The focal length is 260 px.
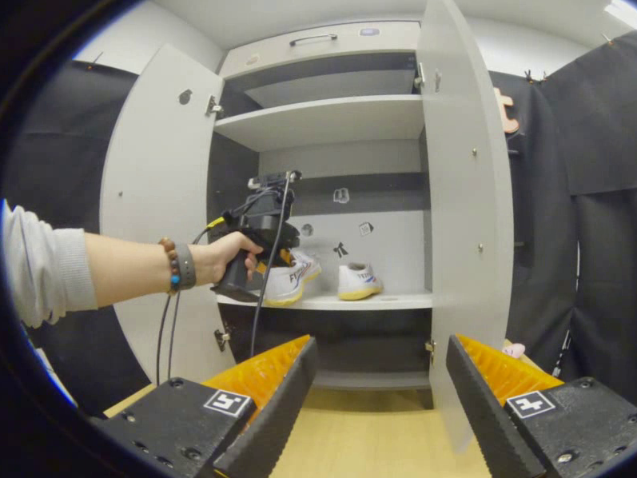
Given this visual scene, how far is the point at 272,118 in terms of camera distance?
52.9 cm

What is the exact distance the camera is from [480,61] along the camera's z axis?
0.480ft

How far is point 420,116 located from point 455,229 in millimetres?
390

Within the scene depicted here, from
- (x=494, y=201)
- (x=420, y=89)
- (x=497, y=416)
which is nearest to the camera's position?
(x=497, y=416)

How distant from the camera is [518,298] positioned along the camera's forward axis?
802 mm

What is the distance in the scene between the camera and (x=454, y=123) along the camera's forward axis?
240 mm

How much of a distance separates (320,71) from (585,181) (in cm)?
109.7

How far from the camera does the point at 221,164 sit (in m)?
0.594

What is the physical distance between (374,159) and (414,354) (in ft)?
2.018

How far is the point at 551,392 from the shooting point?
1.80 inches

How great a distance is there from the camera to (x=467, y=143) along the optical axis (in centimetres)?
21.0

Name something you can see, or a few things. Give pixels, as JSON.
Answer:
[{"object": "cabinet", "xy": [315, 43]}]

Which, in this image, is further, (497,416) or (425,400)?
(425,400)

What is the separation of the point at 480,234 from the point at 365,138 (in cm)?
59.6

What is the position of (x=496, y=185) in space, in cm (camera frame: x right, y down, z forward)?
(13.4, -4.8, 15.8)

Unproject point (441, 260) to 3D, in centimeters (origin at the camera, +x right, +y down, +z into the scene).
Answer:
(17.9, 3.6, 34.4)

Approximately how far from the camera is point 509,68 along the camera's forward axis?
77.3 centimetres

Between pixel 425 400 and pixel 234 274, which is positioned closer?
pixel 234 274
